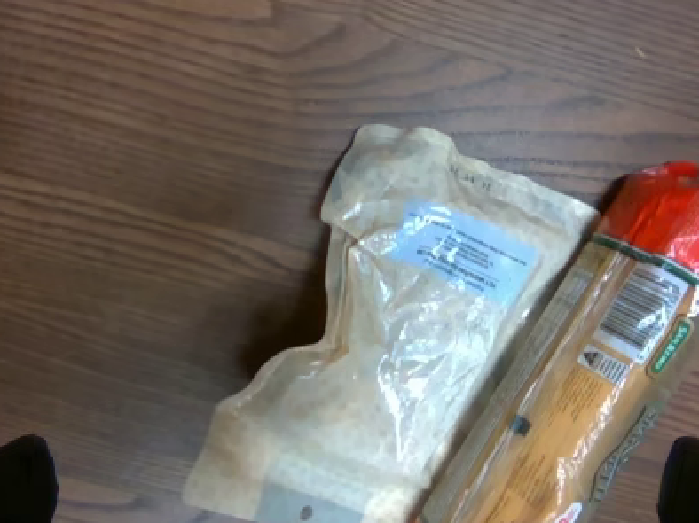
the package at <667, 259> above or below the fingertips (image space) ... above
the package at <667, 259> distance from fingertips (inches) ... 9.3
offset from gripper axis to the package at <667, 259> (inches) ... right 6.0; down 1.7
